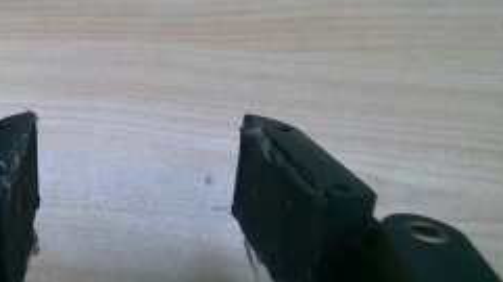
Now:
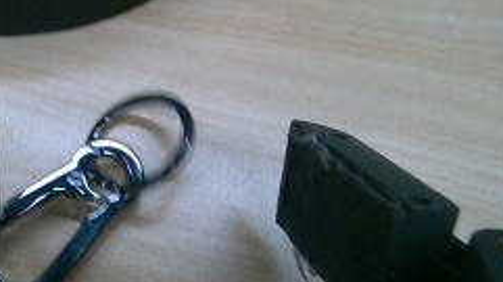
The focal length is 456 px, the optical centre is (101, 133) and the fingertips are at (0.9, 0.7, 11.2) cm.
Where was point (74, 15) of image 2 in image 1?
out of view
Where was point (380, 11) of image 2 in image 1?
[117, 1]
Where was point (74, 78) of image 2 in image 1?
out of view
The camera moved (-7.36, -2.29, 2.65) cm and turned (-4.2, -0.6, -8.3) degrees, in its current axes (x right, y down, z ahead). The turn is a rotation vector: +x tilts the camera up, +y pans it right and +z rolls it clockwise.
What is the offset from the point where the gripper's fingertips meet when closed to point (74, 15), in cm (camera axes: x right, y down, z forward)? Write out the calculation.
In image 1: out of view, so can't triangulate
Estimated depth ~ 13.8 cm
Right of the camera = (x - centre x) * depth / focal length = (74 - 101) * 13.8 / 456 = -0.8 cm
Down from the camera = (y - centre y) * depth / focal length = (15 - 133) * 13.8 / 456 = -3.6 cm
Offset = (right, down, depth) - fingertips = (-0.8, -3.6, 13.8) - (0.9, 0.7, 11.2) = (-1.7, -4.3, 2.6) cm
Between the fingers? no
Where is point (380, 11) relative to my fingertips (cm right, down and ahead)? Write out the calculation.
In image 1: (117, 1)
Lens distortion: small
Corrected for the turn = (117, 1) rotated by (4.2, 0.6, 8.3) degrees = (144, -32)
Parallax in x = 144 - 380 = -236 px
Pixels from centre = 144 - 101 = 43 px
Depth = (focal length * move right - pixels from centre * move ahead) / parallax = (456 * (-7.36) - 43 * 2.65) / (-236) = (-3356.16 - 113.95) / (-236) = -3470.11 / (-236) = 14.7 cm
Right of the camera = (x - centre x) * depth / focal length = (380 - 101) * 14.7 / 456 = 9.0 cm
Down from the camera = (y - centre y) * depth / focal length = (11 - 133) * 14.7 / 456 = -3.9 cm
Offset = (right, down, depth) - fingertips = (9.0, -3.9, 14.7) - (0.9, 0.7, 11.2) = (8.1, -4.6, 3.5) cm
Between the fingers? no
